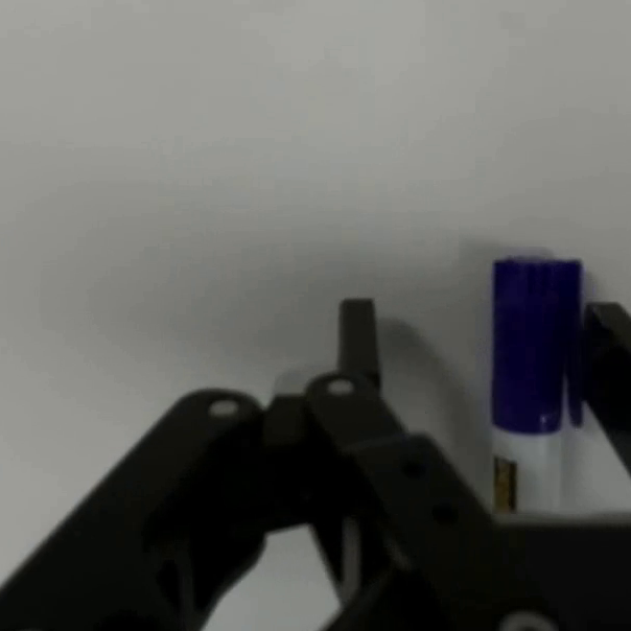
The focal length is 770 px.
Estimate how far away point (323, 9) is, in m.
0.170
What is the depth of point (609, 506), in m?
0.179
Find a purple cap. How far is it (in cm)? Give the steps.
Position in the image: (538, 284)
Endpoints: (534, 433), (538, 259)
Span in pixels = √((538 − 534)² + (433 − 259)²) = 174 px
Actual span ≈ 3.8 cm
Distance = focal length × actual span / span in pixels = 770 × 3.8 / 174 = 16.8 cm
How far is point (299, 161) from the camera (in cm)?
17.5
